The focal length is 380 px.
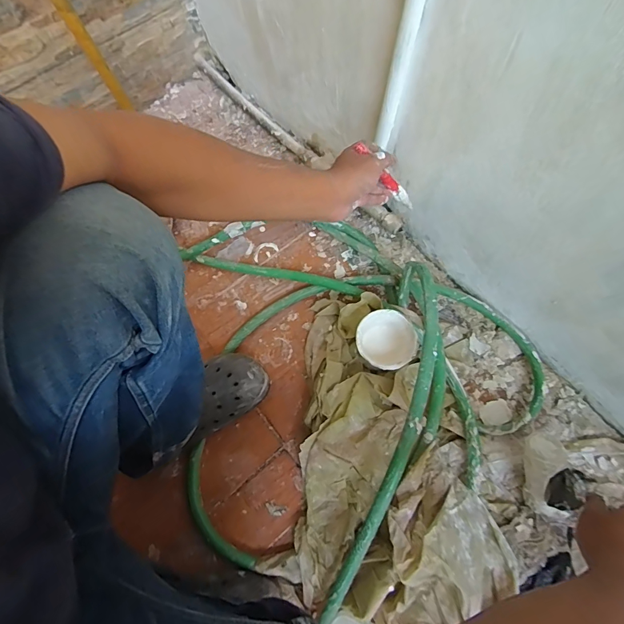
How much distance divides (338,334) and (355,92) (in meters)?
0.403

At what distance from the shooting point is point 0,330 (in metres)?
0.244

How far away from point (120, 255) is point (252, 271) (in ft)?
1.561

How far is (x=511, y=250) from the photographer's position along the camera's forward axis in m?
0.558

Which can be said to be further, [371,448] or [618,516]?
[371,448]

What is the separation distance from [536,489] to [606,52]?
1.659 ft

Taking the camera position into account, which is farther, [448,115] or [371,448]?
[371,448]

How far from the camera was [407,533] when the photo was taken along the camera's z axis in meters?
0.514

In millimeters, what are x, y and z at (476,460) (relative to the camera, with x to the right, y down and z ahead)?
(243, 220, 556)

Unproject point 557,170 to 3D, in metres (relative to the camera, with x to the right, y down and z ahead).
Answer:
(0.279, -0.161, 0.428)

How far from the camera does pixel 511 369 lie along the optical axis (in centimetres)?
66.2

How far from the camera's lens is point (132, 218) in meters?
0.278

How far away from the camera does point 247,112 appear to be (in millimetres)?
881

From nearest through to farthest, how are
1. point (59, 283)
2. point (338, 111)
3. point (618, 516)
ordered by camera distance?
point (59, 283), point (618, 516), point (338, 111)

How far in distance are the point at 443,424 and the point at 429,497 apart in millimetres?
110

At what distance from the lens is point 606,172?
389mm

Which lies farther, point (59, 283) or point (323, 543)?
point (323, 543)

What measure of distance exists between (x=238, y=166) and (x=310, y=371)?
395 mm

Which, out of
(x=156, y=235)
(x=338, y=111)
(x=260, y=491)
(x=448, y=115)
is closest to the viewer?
(x=156, y=235)

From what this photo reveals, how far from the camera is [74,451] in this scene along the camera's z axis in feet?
1.077

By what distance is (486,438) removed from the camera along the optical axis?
0.612 m

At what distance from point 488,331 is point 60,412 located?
2.117 ft

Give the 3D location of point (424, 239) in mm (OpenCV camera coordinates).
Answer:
(210, -136, 701)
